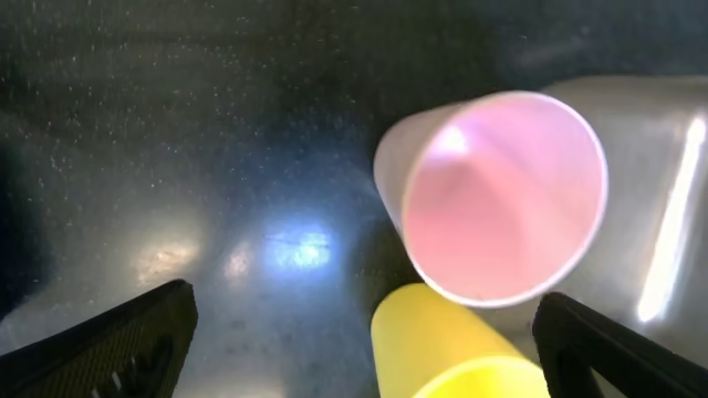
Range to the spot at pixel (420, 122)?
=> 16.2 cm
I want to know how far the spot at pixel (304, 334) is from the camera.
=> 21.7 cm
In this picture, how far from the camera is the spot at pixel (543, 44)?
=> 19.9 cm
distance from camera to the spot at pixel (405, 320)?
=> 18.5 cm
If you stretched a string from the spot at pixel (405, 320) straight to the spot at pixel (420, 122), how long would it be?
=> 10.0 cm
